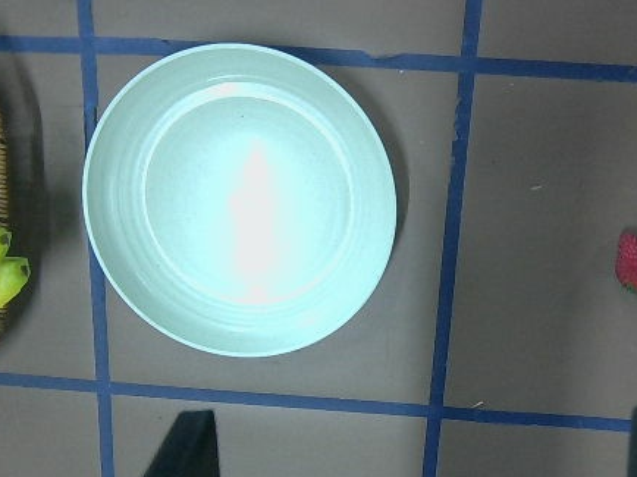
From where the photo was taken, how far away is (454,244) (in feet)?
1.462

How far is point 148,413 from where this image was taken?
50.3cm

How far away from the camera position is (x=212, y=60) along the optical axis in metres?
0.417

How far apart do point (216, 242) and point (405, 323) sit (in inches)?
5.41

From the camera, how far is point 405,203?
0.443 meters

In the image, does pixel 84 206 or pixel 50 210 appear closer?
pixel 84 206

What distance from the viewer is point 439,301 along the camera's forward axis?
1.497 feet

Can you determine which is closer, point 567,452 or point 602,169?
point 602,169

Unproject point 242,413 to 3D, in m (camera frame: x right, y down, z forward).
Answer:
(-0.054, 0.125, 0.494)

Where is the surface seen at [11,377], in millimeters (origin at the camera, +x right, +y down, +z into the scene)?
(-220, 100, 509)

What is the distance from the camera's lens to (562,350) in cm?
45.4

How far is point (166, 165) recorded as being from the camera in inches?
17.66

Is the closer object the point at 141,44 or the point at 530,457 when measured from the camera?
the point at 141,44

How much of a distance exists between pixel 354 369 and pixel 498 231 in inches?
5.41

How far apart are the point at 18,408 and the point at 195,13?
0.310 meters

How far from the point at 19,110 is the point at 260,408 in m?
0.255

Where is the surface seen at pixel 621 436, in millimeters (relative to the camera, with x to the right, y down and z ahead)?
(212, 139, 463)

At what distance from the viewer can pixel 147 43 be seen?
439mm

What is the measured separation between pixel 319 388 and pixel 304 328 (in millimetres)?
57

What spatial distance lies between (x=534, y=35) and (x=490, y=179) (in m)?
0.091

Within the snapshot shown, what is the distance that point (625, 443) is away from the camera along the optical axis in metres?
0.465
